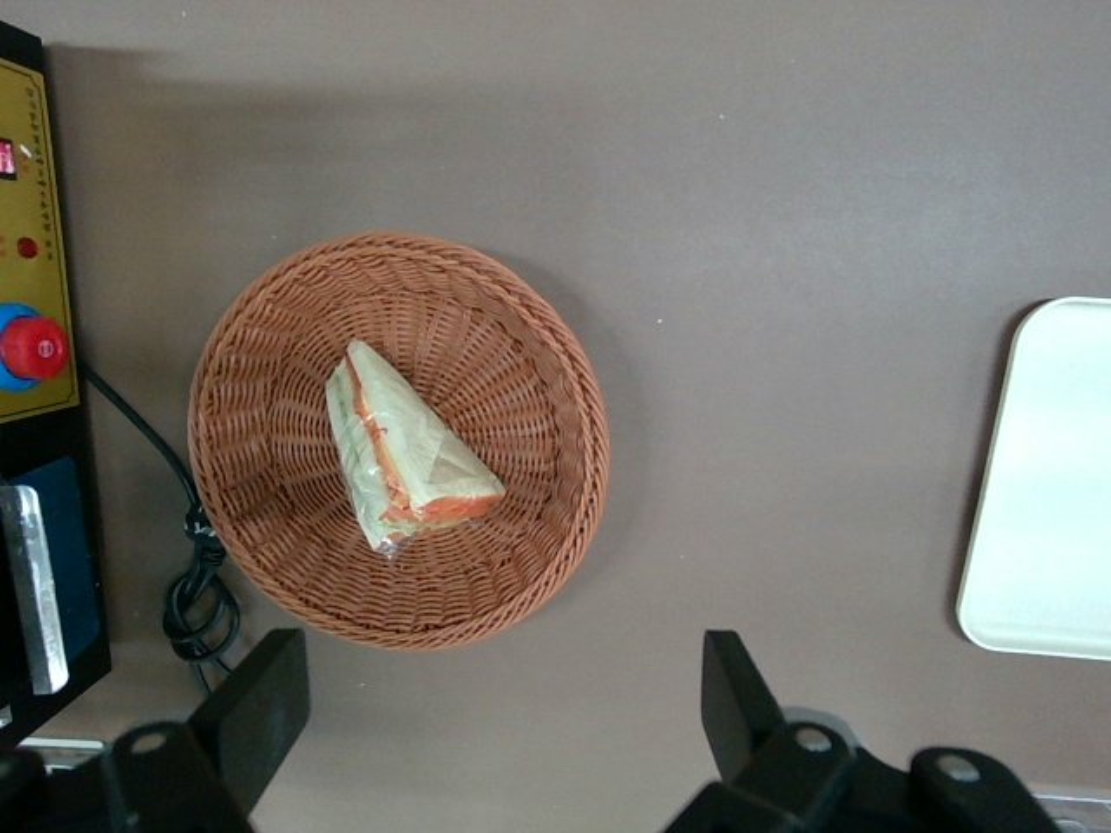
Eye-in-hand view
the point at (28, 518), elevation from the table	103 mm.
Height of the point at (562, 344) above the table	56 mm.
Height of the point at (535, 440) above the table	16 mm.
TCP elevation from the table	343 mm.
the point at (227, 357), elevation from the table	49 mm.
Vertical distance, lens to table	490 mm.
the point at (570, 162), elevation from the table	0 mm.
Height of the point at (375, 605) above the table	33 mm.
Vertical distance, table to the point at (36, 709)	96 mm.
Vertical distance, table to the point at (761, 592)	0 mm.
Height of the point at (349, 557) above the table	16 mm.
